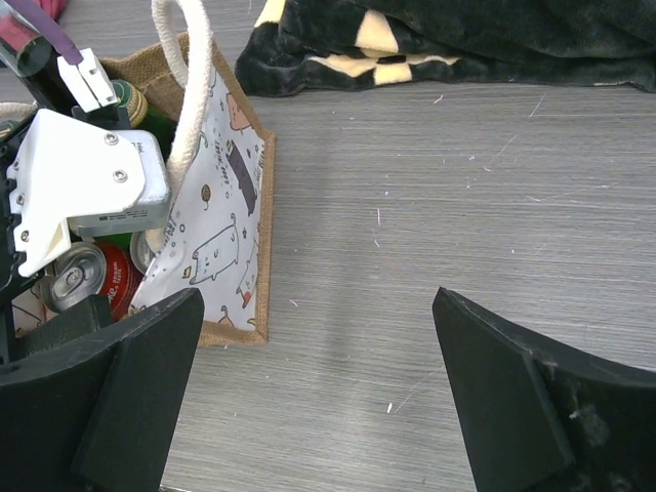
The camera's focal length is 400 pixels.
The z-distance from the camera to the bag @ (220, 236) is 29.1 centimetres.
From the lens, the point at (56, 367) is about 7.7 centimetres away.
The distance between the lens and the point at (376, 398) is 34.3 centimetres.
From where the picture was taken, the point at (228, 305) is about 32.2 centimetres away.
The point at (425, 22) lies at roughly 35.6 centimetres from the camera.
As far as I can tell, the point at (589, 92) is 37.5 centimetres from the camera.
Along the camera's viewing axis, the point at (303, 179) is 40.9 centimetres out.
In this image, the depth of the point at (531, 21) is roughly 32.8 centimetres.
